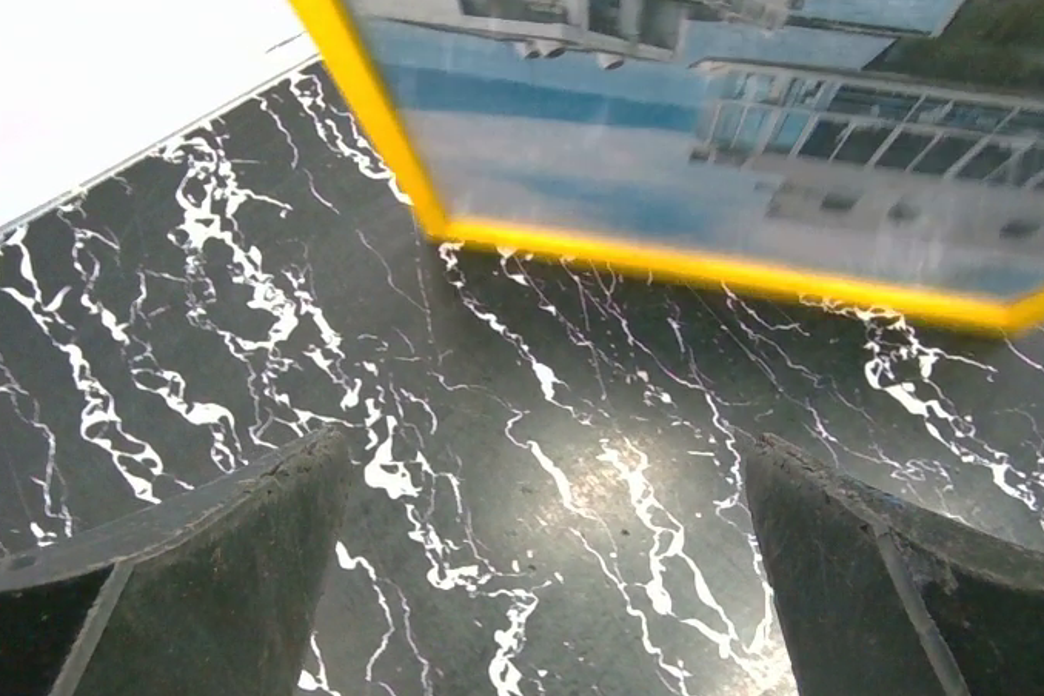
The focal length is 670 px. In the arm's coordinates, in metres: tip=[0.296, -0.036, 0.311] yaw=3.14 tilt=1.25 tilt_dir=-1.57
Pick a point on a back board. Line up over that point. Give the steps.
Back board: pixel (920, 150)
Spot straight below the gripper: (555, 561)
Gap right in the image ≈ 0.175 m
Gap up in the image ≈ 0.171 m
Image right, in the arm's axes = (cos(yaw), sin(yaw)) = (cos(3.14), sin(3.14)) = (-1.000, 0.002)
Image up, in the arm's axes = (-sin(yaw), cos(yaw)) = (-0.002, -1.000)
Move = gap right × image right + gap up × image up = 0.175 × (-1.000, 0.002) + 0.171 × (-0.002, -1.000) = (-0.175, -0.171) m
Goal = tip + move = (0.296, -0.036) + (-0.175, -0.171) = (0.121, -0.207) m
Length of the move = √((-0.175)² + (-0.171)²) = 0.245 m
Lined up already (within 0.02 m)? 0.245 ≥ 0.02, so no
